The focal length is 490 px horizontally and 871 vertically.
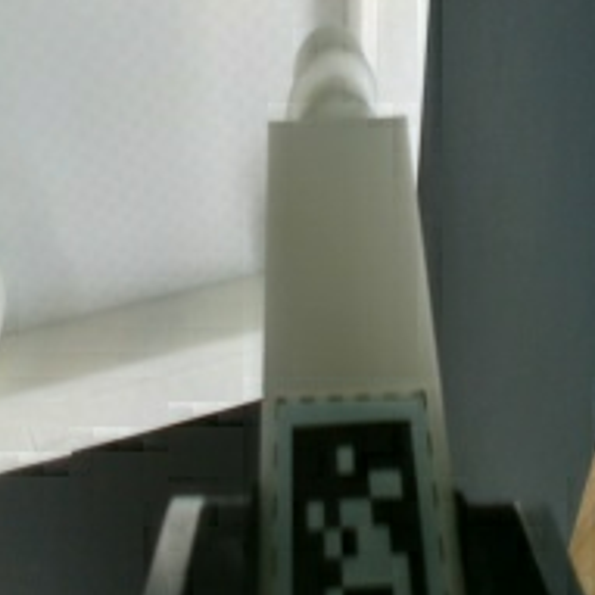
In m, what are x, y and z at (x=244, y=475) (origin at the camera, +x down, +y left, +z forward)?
(0.064, 0.034, 0.322)

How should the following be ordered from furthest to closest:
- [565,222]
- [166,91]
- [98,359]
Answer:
1. [565,222]
2. [98,359]
3. [166,91]

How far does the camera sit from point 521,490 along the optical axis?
38.0 cm

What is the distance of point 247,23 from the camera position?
210 millimetres

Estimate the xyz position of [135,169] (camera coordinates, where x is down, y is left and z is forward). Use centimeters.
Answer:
(-3.3, 7.3, 22.7)

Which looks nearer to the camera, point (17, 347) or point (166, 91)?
point (166, 91)

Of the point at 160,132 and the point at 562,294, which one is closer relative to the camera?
the point at 160,132

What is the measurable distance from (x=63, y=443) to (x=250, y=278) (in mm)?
101

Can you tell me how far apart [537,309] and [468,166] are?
9.0cm

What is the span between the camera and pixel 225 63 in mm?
215

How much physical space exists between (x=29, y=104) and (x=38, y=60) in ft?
0.04

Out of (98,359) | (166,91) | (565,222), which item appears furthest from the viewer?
(565,222)

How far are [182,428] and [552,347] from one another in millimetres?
242

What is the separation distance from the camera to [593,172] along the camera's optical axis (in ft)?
0.90

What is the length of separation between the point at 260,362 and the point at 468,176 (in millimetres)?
125

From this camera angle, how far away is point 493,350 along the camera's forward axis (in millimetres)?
316

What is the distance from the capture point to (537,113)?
0.830 ft

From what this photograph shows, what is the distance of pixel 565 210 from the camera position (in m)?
0.28

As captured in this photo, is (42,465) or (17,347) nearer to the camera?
(17,347)

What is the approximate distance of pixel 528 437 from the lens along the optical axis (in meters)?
0.36

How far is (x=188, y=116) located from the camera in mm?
221

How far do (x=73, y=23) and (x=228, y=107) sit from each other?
64 mm

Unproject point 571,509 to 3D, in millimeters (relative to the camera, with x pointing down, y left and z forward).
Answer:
(99, -228, 403)
